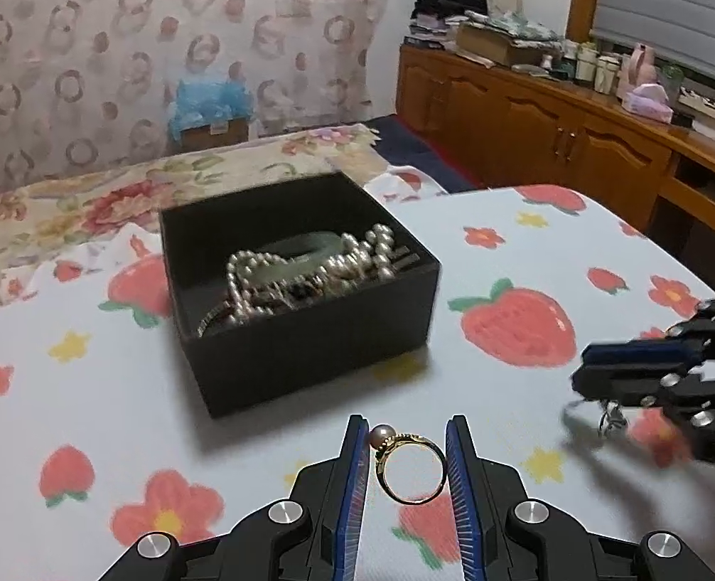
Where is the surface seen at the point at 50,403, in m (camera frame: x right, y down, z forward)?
(-0.183, 0.061, 0.204)

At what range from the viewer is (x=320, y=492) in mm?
87

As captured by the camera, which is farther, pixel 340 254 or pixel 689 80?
pixel 689 80

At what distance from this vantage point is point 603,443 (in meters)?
0.19

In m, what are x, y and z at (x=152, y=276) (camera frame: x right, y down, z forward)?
(-0.151, -0.012, 0.297)

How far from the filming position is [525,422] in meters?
0.21

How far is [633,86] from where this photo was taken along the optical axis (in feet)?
3.96

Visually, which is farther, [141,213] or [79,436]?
[141,213]

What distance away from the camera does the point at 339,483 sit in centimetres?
8.9

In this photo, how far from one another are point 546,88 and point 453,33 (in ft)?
2.13

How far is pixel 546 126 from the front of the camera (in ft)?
4.57

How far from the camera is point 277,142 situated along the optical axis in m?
1.30

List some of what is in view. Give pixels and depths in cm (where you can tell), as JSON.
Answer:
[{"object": "black jewelry box", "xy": [296, 292]}, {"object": "small pearl", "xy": [408, 468]}, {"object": "floral cover", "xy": [126, 193], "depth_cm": 106.1}, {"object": "wooden cabinet", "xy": [588, 136], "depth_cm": 124.2}]

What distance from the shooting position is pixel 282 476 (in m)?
0.18

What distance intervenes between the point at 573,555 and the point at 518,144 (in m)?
1.71

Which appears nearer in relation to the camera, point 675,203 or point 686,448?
point 686,448

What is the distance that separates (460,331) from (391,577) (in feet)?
0.50

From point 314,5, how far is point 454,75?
738 millimetres
